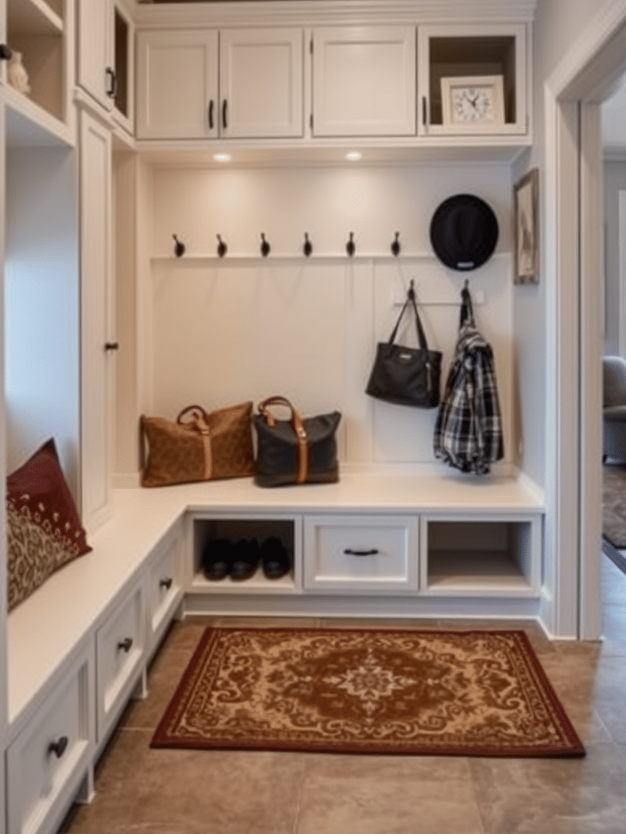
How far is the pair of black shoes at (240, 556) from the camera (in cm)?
318.8
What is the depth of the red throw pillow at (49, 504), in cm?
227.7
